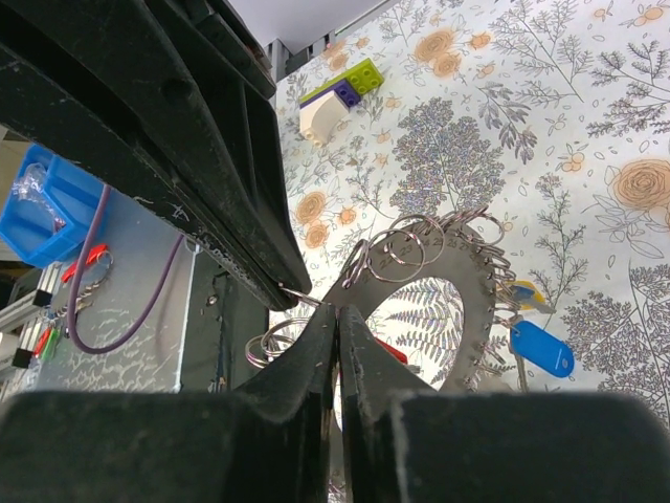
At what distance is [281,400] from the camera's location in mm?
72

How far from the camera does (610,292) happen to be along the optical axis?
285 mm

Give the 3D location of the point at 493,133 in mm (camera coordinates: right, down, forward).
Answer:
(138, -103, 393)

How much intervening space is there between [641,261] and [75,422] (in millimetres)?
329

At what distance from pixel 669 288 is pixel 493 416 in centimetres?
30.1

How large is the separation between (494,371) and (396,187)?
199 mm

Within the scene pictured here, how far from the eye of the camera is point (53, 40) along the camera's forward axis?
0.341ft

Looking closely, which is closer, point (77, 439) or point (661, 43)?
point (77, 439)

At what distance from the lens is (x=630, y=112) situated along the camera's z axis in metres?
0.33

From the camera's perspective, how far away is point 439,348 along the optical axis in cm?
33.5

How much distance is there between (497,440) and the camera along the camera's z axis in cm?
3.1

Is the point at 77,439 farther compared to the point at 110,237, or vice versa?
the point at 110,237

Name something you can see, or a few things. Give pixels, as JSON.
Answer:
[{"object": "keyring", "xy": [463, 267]}]

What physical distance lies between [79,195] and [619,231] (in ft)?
2.51

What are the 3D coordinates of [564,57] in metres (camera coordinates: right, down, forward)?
(0.197, -0.167, 0.385)

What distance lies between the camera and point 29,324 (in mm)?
792

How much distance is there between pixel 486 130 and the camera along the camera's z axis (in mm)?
399

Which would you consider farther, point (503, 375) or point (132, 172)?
point (503, 375)
